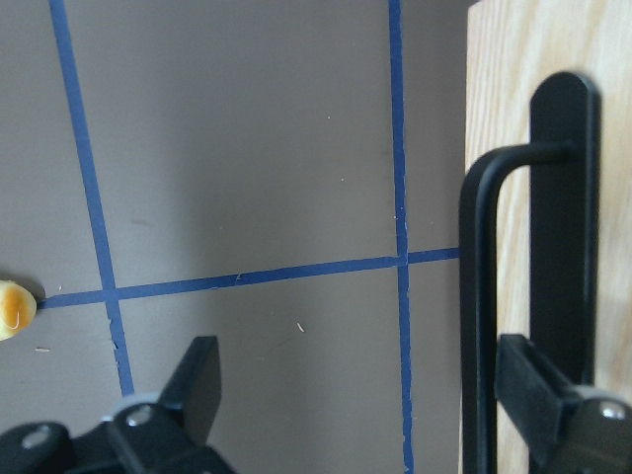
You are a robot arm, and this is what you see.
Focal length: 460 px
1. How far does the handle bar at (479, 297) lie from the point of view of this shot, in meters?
0.139 m
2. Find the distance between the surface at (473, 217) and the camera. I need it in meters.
0.140 m
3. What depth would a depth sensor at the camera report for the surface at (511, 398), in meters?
0.133 m
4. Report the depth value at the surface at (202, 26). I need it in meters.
0.331 m
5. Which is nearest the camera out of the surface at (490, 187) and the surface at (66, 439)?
The surface at (66, 439)
